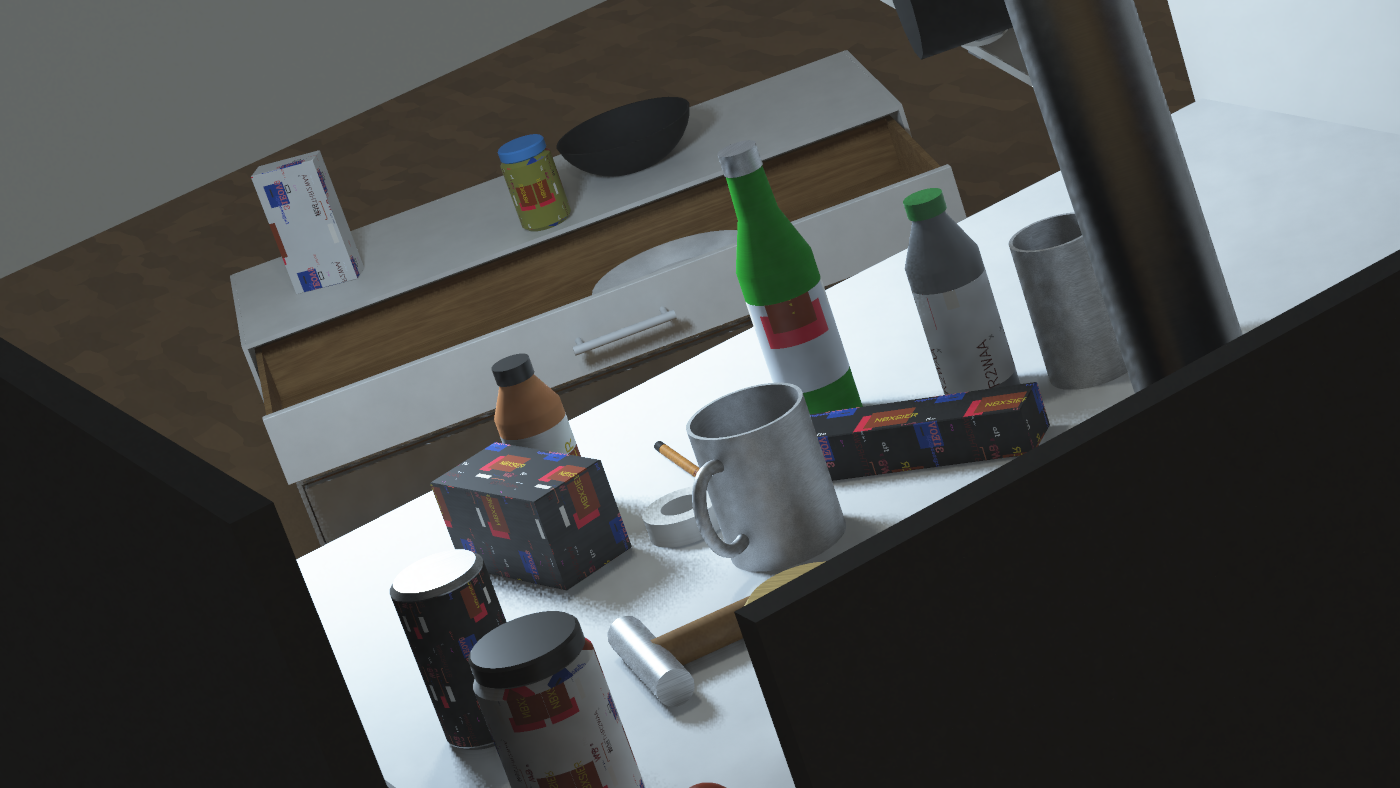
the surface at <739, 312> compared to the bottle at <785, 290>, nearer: the bottle at <785, 290>
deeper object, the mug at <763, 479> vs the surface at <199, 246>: the surface at <199, 246>
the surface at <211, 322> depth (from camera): 19.4 ft
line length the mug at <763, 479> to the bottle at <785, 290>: 0.7 ft
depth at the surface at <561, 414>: 8.3 ft
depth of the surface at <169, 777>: 5.6 ft
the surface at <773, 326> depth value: 8.3 ft
